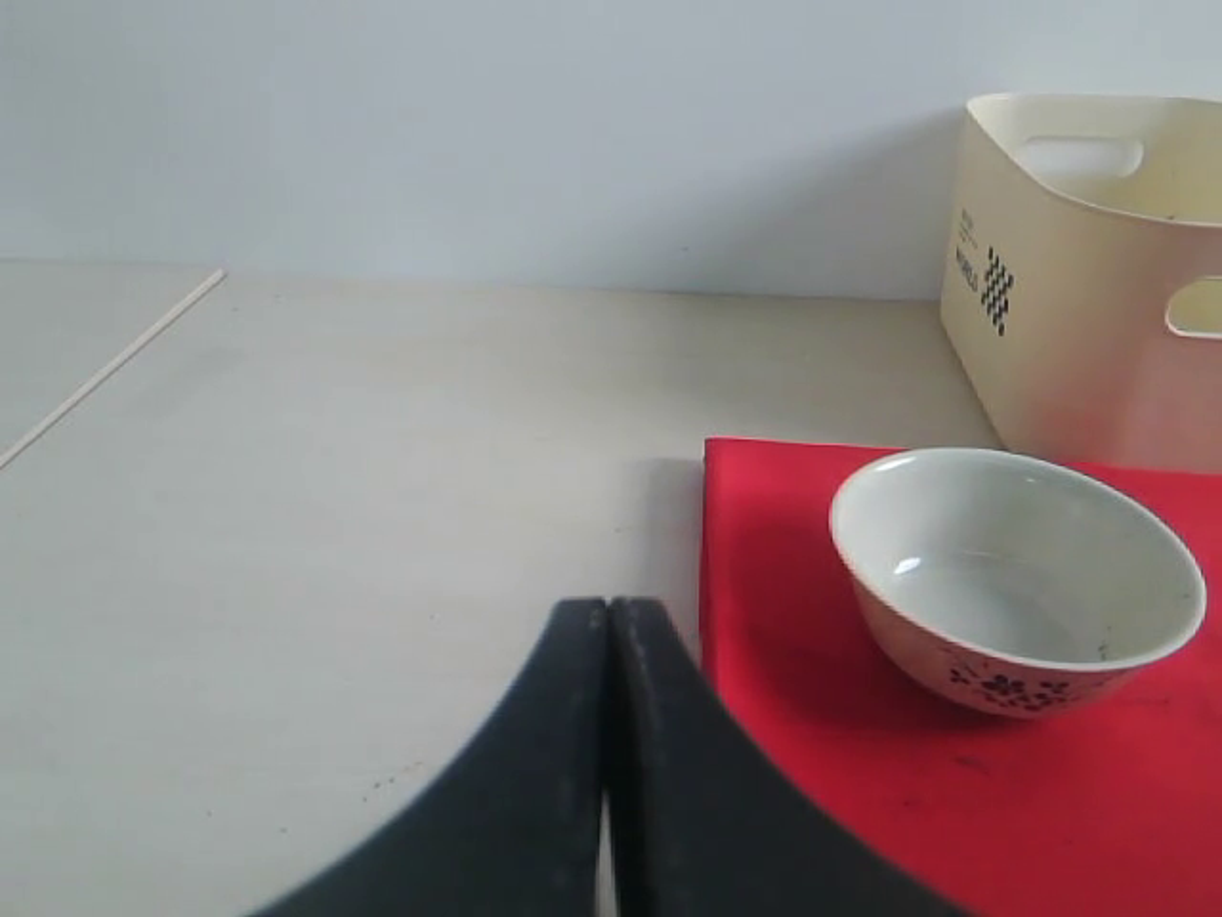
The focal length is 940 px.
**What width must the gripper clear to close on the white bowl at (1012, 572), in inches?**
3.4 in

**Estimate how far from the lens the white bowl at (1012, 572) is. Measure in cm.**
30.3 cm

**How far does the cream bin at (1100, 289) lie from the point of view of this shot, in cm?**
33.4 cm

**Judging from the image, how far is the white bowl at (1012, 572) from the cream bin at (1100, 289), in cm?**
10.9 cm

